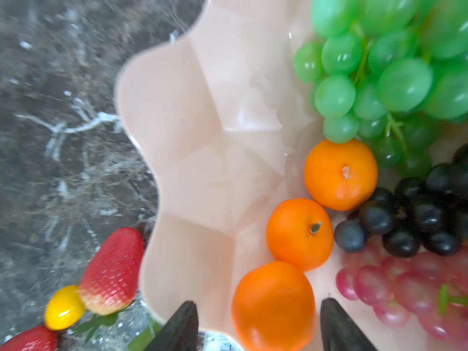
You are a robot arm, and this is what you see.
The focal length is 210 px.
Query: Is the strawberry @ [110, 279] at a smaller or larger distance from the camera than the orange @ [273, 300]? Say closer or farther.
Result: Farther
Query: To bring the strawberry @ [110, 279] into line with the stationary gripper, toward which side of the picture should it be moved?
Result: Right
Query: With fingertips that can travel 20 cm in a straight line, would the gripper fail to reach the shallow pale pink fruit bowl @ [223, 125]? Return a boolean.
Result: False
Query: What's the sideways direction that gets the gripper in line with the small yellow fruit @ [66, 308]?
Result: Left
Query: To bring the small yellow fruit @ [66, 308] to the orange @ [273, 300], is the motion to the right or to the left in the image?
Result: Right
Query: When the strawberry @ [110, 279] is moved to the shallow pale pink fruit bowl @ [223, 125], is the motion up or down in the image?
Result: Up
